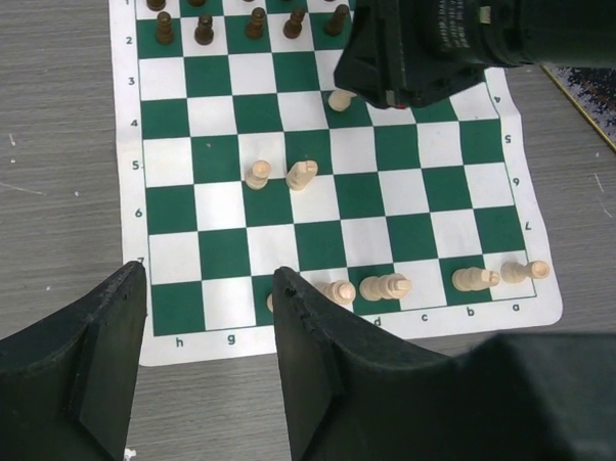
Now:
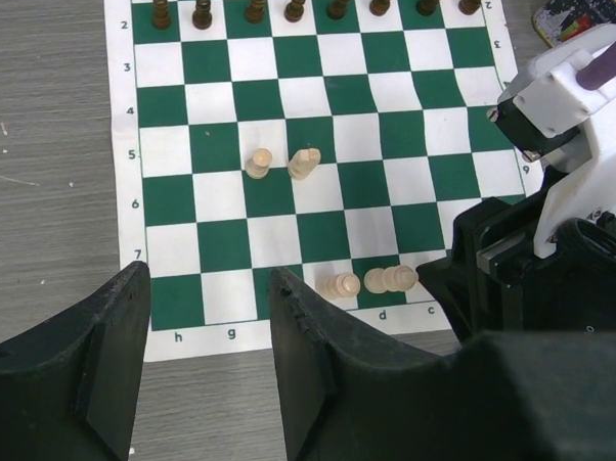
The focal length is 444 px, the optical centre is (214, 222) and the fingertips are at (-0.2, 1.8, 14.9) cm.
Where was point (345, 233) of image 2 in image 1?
[341, 242]
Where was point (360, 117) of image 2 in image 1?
[356, 130]
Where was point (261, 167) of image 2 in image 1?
[260, 178]
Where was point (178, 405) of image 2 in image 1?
[179, 408]
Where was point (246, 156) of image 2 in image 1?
[246, 167]
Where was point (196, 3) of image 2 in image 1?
[199, 20]
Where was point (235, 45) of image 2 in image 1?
[236, 60]
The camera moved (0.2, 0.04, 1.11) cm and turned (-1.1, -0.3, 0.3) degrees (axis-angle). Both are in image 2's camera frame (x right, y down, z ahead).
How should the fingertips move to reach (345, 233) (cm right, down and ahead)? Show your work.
Same point in image 1: (341, 242)
Lens distortion: small
Without the rotation = (341, 242) rotated by (1.1, 0.3, -0.3) degrees = (344, 233)
Parallax in x = 344 − 345 = -1 px, too small to triangulate
Depth ≈ 32.8 cm
Right of the camera = (x − centre x) × depth ÷ focal length = (345 − 214) × 32.8 ÷ 444 = 9.7 cm
Down from the camera = (y − centre y) × depth ÷ focal length = (233 − 222) × 32.8 ÷ 444 = 0.8 cm
Offset = (right, down, depth) − fingertips = (9.7, 0.8, 32.8) − (-0.2, 1.8, 14.9) = (9.9, -1.0, 17.9) cm
Would closing now pinch that exact spot? no
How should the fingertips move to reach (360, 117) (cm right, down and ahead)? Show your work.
Same point in image 1: (356, 130)
Lens distortion: small
Without the rotation = (356, 130) rotated by (1.1, 0.3, -0.3) degrees = (359, 120)
Parallax in y = 120 − 117 = 3 px, too small to triangulate
Depth ≈ 34.5 cm
Right of the camera ≈ 11.4 cm
Down from the camera ≈ -8.3 cm
Offset = (right, down, depth) − fingertips = (11.4, -8.3, 34.5) − (-0.2, 1.8, 14.9) = (11.6, -10.1, 19.6) cm
Would closing now pinch that exact spot? no
